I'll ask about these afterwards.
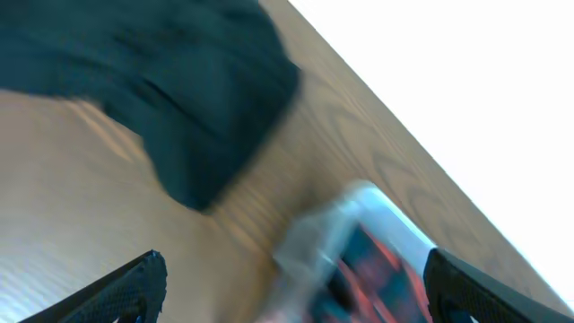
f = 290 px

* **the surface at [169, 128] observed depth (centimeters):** 29.0
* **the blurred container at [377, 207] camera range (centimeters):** 32.2
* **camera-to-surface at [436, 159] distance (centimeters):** 56.8
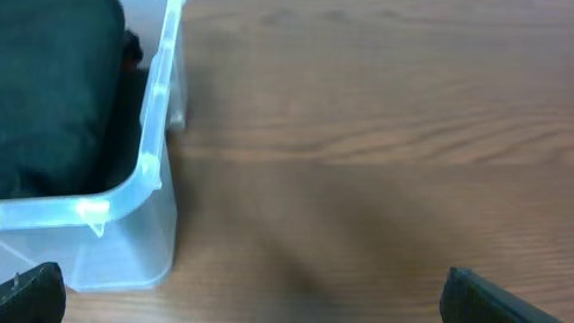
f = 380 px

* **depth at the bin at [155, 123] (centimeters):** 20.8
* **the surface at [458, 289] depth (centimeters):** 9.1
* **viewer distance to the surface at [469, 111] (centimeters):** 42.3
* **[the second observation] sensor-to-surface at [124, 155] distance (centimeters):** 25.3
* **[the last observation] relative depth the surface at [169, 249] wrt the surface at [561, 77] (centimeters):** -18.4
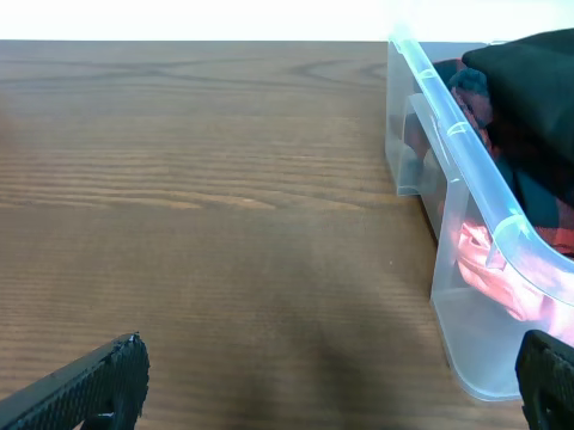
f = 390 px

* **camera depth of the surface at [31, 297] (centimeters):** 27.8
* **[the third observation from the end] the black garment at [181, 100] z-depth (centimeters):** 29.5
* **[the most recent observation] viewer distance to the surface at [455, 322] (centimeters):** 20.7
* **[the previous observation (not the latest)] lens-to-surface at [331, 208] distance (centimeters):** 33.6
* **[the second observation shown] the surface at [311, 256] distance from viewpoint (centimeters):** 30.7
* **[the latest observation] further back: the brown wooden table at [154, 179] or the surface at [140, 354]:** brown wooden table at [154, 179]
